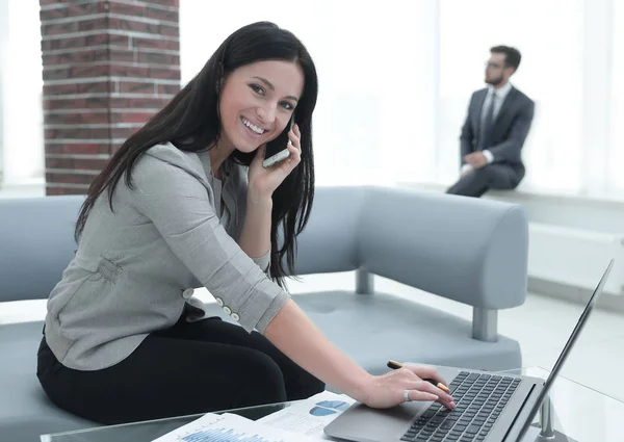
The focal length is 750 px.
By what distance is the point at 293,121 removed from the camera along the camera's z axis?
1.85 m

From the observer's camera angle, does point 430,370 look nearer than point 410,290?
Yes

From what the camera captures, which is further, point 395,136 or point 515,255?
point 395,136

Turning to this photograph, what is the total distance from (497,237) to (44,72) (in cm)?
267

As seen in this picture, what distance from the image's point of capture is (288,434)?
1291 mm

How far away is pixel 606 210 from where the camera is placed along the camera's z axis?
15.9 feet

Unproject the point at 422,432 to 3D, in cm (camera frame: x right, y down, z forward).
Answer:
(18, 35, 122)

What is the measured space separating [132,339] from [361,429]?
24.6 inches

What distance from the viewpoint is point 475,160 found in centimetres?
532

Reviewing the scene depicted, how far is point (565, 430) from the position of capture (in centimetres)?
147

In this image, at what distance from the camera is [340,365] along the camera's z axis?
1.39 meters

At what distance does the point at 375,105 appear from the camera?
6852 millimetres

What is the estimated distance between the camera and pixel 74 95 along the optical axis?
12.2 feet

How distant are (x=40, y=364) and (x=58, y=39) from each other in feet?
7.93

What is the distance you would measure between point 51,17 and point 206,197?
2.61m

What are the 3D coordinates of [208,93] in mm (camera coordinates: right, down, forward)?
(-229, -283, 1657)

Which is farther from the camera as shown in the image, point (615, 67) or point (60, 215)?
point (615, 67)

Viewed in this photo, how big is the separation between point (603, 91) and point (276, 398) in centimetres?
410

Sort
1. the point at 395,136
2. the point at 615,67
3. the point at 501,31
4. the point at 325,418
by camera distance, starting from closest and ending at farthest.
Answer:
the point at 325,418, the point at 615,67, the point at 501,31, the point at 395,136

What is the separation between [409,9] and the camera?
679cm

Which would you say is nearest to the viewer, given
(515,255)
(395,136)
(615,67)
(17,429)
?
(17,429)

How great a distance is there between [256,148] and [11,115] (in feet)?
16.0

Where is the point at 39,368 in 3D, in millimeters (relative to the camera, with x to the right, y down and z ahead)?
(-636, 344, 1743)
